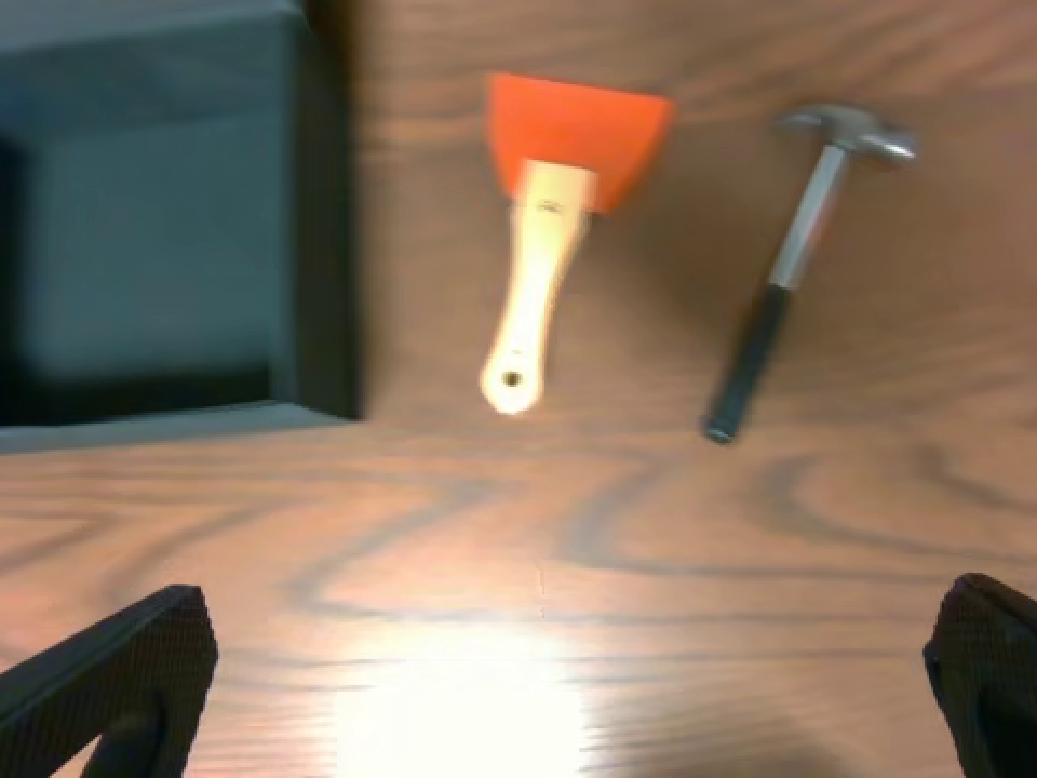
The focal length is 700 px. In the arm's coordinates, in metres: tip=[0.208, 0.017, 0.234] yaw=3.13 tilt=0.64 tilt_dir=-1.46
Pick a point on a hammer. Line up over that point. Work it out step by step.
Hammer: at (858, 132)
Where the gripper would land: (586, 562)
Gap right in the image ≈ 0.141 m
Gap up in the image ≈ 0.216 m
Image right, in the arm's axes = (cos(yaw), sin(yaw)) = (cos(3.13), sin(3.13)) = (-1.000, 0.012)
Image up, in the arm's axes = (-sin(yaw), cos(yaw)) = (-0.012, -1.000)
Move = gap right · image right + gap up · image up = 0.141 · (-1.000, 0.012) + 0.216 · (-0.012, -1.000) = (-0.144, -0.214) m
Goal = tip + move = (0.208, 0.017) + (-0.144, -0.214) = (0.064, -0.197) m
Length of the move = √((-0.144)² + (-0.214)²) = 0.258 m
Lined up to begin with (within 0.02 m)? 0.258 ≥ 0.02, so no
